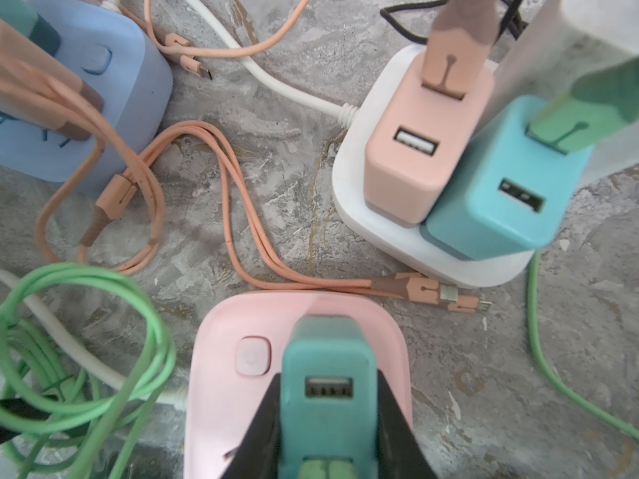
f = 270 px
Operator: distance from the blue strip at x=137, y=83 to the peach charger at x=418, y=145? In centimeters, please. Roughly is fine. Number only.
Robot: 15
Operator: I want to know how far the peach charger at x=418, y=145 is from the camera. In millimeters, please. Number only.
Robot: 78
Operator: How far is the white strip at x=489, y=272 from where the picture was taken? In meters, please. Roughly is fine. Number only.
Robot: 0.11
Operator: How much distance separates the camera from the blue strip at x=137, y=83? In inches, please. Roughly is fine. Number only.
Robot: 6
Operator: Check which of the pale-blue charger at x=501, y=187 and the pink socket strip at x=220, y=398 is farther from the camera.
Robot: pink socket strip
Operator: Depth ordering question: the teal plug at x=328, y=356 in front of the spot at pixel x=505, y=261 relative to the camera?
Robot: Yes
